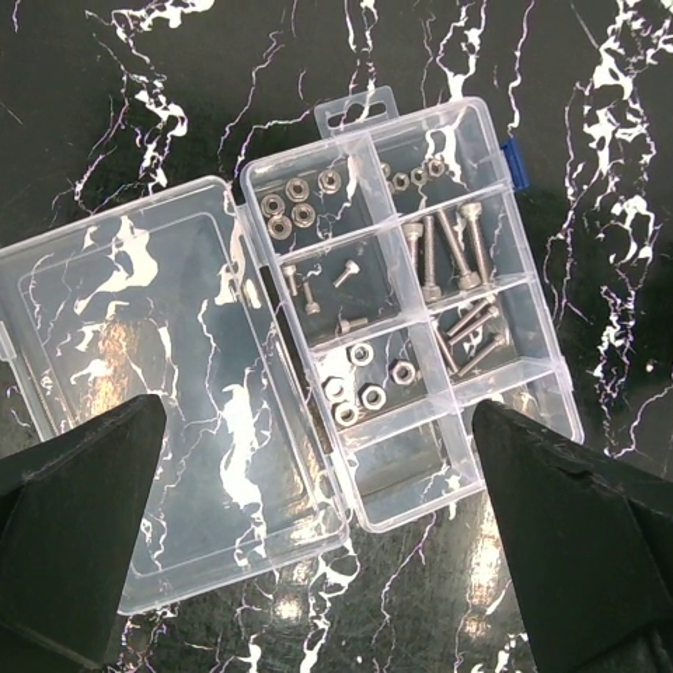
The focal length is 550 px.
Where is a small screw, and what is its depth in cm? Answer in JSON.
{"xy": [354, 267], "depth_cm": 31.1}
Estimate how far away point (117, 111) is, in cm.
28.5
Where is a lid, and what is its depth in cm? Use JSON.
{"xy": [142, 297], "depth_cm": 29.3}
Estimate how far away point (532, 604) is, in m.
0.11
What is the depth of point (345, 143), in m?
0.28
